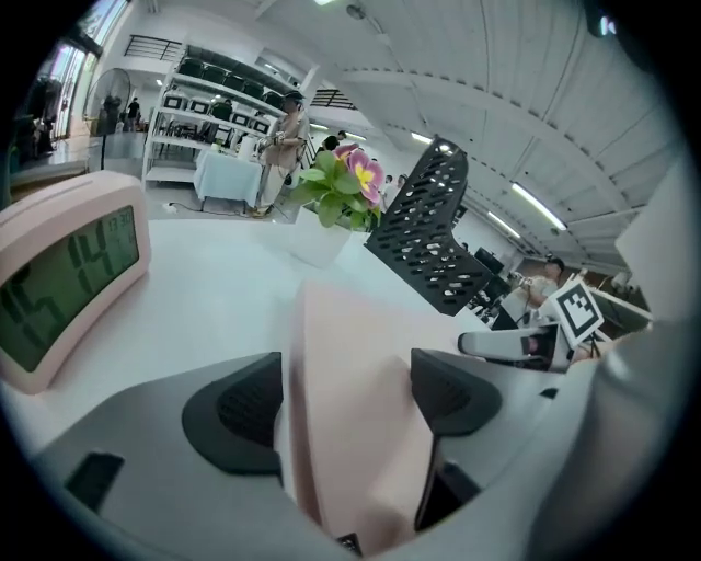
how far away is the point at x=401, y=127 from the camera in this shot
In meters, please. 3.23 meters from the camera.
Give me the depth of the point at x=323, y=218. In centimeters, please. 16 centimeters, roughly.
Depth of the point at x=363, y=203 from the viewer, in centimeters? I'd estimate 16 centimeters.
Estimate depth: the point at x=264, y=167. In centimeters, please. Its depth is about 164 centimeters.
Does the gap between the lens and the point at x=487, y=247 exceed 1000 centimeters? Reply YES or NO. NO.
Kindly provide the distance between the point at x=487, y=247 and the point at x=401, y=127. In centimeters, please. Close to 459 centimeters.
